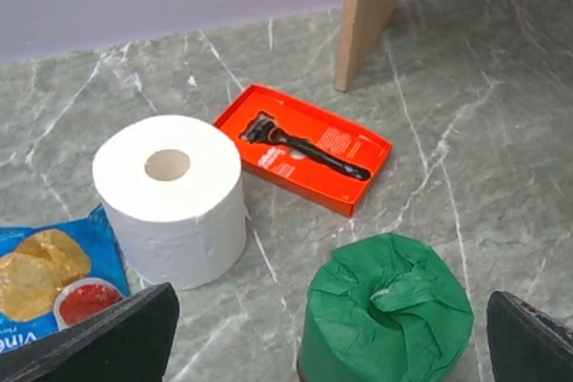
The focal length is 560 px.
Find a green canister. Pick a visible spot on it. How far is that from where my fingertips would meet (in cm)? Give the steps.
Where the fingertips would meet: pixel (329, 302), depth ≈ 14.9 cm
Green canister: pixel (384, 332), depth ≈ 35.9 cm
Forward = object depth - fingertip depth = 35.9 - 14.9 = 21.0 cm
Right of the fingertips ≈ 2.7 cm
Down from the fingertips ≈ 4.4 cm
Total distance = √(forward² + right² + down²) = √(21.0² + 2.7² + 4.4²) = 21.6 cm
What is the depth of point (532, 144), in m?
0.639
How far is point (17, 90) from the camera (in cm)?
59.8
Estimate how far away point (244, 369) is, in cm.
45.1
